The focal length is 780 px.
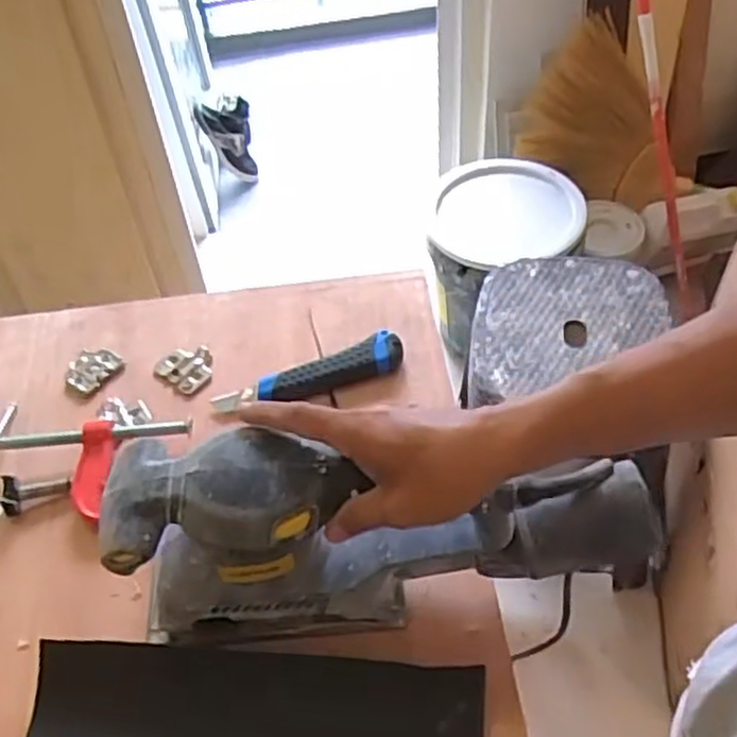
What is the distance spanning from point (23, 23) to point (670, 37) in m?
1.212

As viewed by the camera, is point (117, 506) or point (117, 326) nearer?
point (117, 506)

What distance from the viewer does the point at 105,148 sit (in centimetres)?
129.0

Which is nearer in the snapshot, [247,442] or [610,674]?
[247,442]

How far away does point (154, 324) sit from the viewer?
2.433 feet

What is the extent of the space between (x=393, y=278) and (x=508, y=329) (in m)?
0.411

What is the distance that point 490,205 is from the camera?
1544mm

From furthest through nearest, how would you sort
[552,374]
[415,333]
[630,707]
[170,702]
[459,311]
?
[459,311], [630,707], [552,374], [415,333], [170,702]

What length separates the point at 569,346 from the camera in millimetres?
1105

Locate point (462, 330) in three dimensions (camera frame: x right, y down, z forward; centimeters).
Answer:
(19.3, -7.7, 159.3)

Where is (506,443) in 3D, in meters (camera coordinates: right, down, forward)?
(0.072, 0.039, 0.407)

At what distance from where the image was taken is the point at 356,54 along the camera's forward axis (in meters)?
2.440

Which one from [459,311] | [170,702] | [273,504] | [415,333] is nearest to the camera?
[273,504]

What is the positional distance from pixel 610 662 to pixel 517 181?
887mm

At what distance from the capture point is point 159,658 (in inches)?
20.41

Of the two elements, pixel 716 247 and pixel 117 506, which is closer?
pixel 117 506

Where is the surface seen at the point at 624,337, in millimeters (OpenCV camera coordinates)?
(367, -45, 1109)

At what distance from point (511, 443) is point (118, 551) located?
0.233 meters

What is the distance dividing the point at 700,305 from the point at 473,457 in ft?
4.751

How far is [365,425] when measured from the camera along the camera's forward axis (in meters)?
0.428

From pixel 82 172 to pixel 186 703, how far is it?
105.4 centimetres

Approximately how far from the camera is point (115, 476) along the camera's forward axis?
0.468 m

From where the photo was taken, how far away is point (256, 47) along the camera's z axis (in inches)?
88.83
